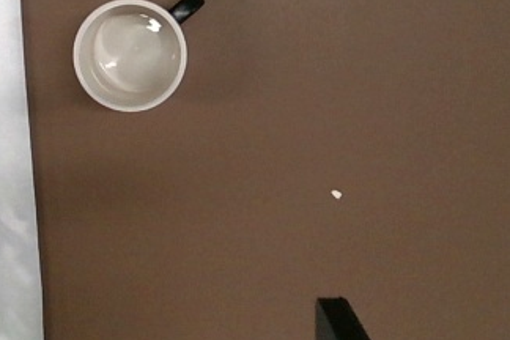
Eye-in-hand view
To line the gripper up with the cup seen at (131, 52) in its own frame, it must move 4.3 centimetres up.
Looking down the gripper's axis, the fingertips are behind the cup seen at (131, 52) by 43.6 centimetres.
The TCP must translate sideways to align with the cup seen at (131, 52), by 3.1 centimetres to the left.
